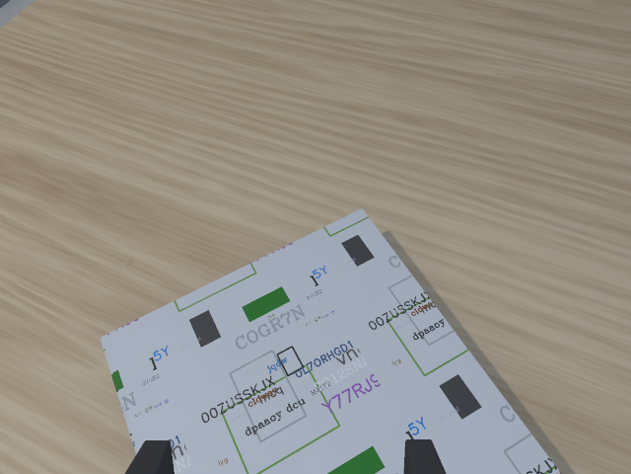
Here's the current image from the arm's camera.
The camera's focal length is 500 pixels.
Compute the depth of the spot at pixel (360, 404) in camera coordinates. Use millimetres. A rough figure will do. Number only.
186

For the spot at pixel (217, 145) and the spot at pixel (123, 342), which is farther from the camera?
spot at pixel (217, 145)

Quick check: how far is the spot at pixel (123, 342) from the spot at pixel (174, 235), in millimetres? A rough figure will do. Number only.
68

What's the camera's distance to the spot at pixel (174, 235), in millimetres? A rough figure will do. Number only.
258

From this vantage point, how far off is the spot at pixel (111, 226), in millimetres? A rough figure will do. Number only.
264

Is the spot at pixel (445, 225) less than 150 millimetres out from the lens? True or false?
false

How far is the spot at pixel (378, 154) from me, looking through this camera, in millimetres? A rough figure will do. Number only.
278

